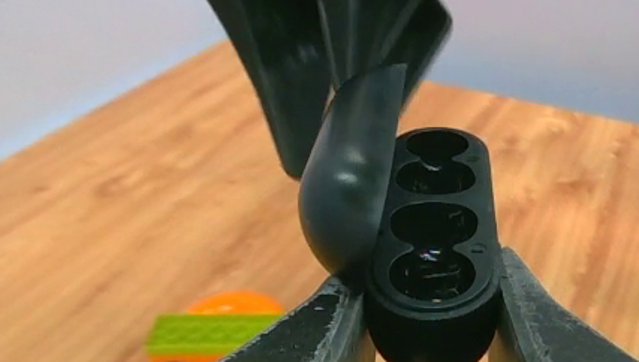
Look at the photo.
[request] From where this photo was taken, how far away is the point at (632, 320) in centimetres?
[reply] approx. 48.3 centimeters
[request] Find the distance between the black charging case seen at (436, 252) and the camera. I need it in centimetres.
[reply] approx. 11.4 centimeters
[request] How long would a straight line from the point at (632, 320) to the black charging case seen at (436, 252) be in centimetres?
[reply] approx. 44.6 centimeters
